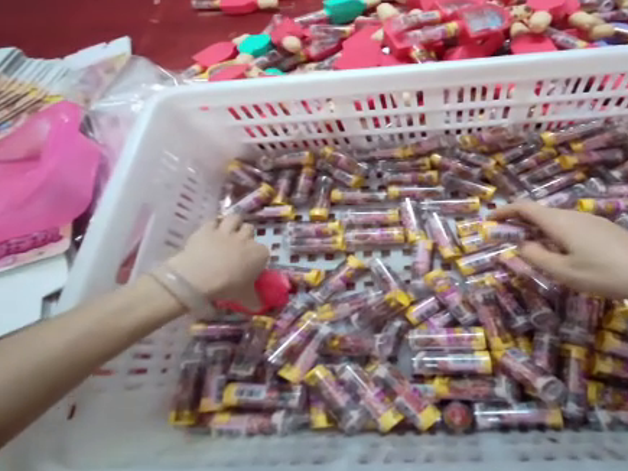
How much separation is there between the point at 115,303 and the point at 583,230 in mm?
330

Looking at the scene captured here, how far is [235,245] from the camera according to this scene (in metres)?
0.43

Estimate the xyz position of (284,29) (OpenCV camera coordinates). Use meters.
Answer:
(-0.053, -0.431, 0.657)

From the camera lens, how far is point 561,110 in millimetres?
467

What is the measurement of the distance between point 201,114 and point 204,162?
0.250ft

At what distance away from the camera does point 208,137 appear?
0.54 meters

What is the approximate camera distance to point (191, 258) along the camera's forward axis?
1.300ft

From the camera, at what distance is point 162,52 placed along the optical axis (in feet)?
2.64

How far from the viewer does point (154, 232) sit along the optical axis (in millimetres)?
476

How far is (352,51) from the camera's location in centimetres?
56.3

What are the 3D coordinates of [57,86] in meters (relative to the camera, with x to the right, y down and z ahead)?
(-0.426, -0.330, 0.764)

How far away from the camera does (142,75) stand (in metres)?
0.69

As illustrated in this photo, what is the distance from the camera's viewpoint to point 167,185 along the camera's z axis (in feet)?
1.62

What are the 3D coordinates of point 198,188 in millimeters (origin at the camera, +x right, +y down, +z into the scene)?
(-134, -77, 559)
